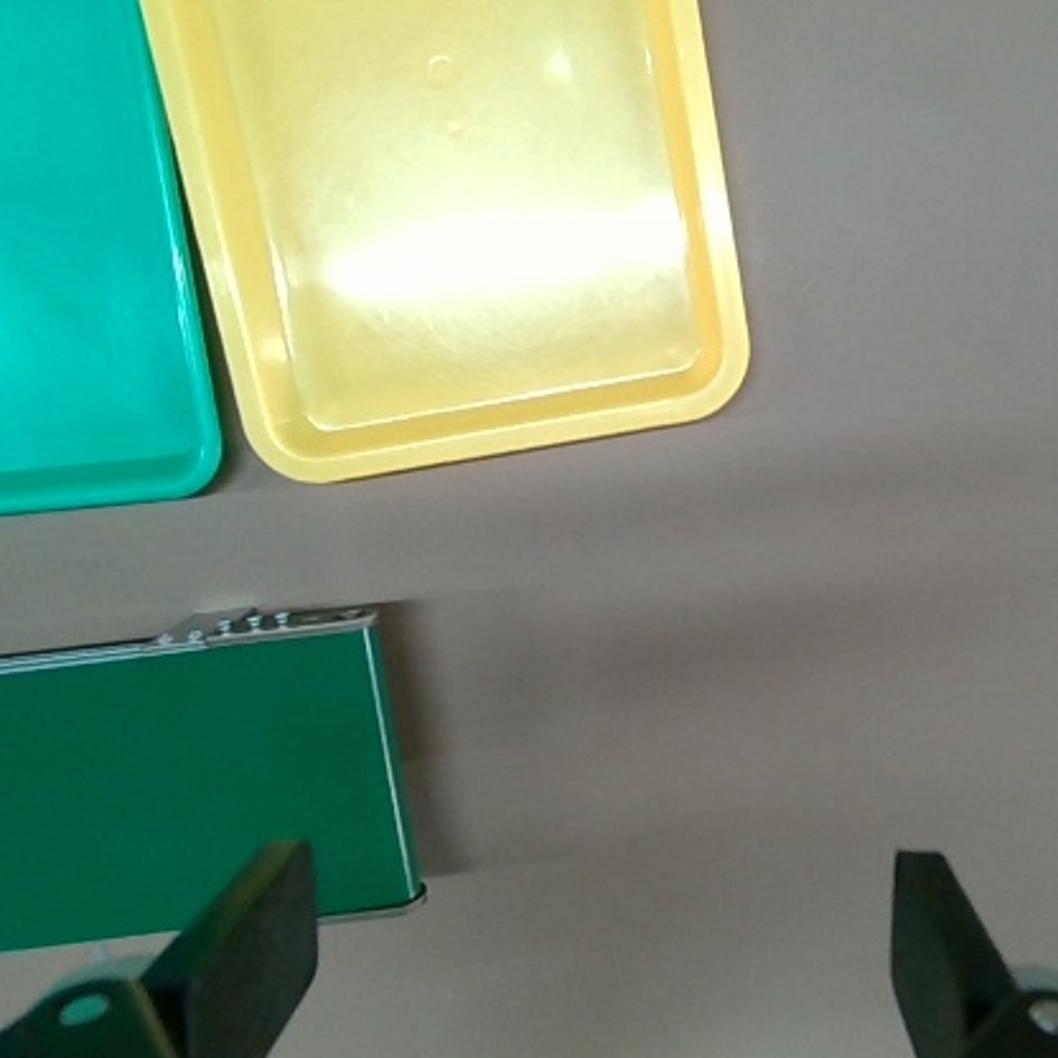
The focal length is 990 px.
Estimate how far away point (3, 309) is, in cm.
51.7
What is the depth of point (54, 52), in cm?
49.7
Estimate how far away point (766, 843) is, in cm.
58.3
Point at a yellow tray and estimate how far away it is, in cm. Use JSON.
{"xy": [443, 115], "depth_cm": 50.8}
